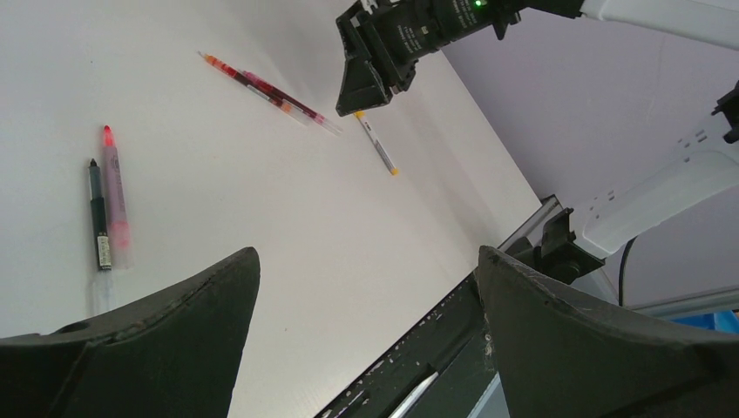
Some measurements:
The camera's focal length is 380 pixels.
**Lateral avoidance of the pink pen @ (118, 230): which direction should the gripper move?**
right

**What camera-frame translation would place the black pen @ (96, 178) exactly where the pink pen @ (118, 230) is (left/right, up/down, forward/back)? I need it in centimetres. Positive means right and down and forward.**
[2.3, 4.5, -0.5]

